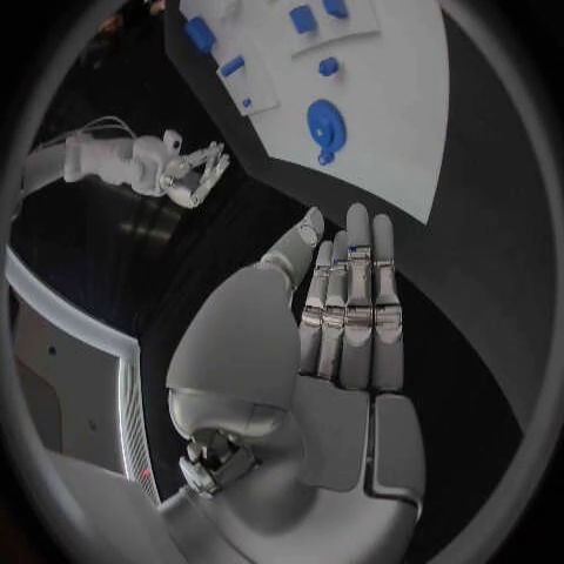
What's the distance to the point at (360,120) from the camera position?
Approx. 12.9 cm.
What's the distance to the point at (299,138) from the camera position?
Approx. 23.3 cm.
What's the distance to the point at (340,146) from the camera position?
Approx. 17.3 cm.
